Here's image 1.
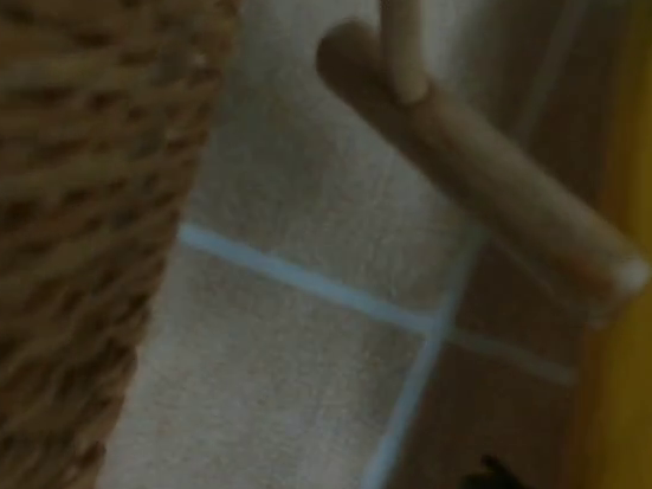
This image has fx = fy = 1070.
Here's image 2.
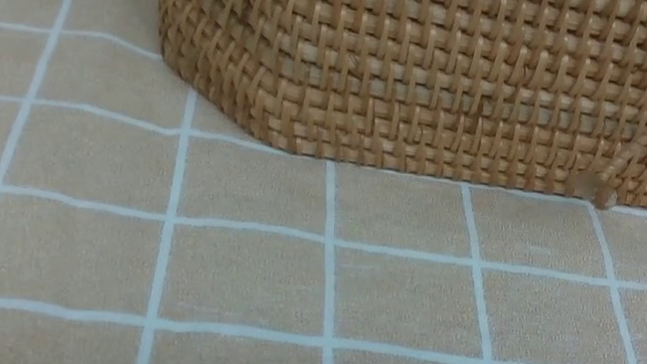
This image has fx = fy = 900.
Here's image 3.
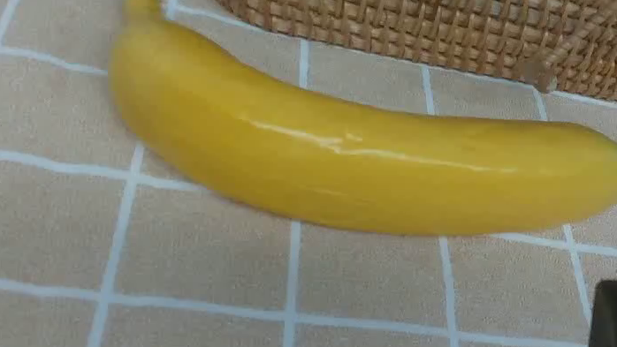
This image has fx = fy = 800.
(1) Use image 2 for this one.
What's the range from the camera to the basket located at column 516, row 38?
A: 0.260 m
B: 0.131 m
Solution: A: 0.260 m
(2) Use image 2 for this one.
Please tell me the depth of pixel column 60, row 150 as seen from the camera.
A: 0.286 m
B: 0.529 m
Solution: A: 0.286 m
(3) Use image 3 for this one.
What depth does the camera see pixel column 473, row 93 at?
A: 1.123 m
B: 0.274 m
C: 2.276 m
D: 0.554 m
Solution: B: 0.274 m
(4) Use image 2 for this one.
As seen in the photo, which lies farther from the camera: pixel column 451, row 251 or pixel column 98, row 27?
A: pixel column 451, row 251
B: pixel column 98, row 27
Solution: B: pixel column 98, row 27
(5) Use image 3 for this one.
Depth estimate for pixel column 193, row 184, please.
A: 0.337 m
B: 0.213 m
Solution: B: 0.213 m
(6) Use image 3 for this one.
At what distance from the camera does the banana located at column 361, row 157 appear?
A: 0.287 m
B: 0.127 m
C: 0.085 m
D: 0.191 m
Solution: D: 0.191 m
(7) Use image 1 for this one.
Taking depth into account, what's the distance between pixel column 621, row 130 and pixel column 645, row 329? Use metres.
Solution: 0.021 m
